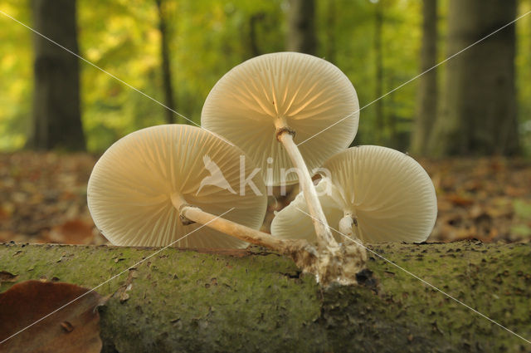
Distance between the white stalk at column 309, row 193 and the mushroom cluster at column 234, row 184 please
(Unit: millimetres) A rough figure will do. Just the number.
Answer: 31
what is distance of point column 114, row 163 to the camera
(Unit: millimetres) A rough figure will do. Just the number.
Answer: 156
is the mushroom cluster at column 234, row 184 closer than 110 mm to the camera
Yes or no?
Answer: no
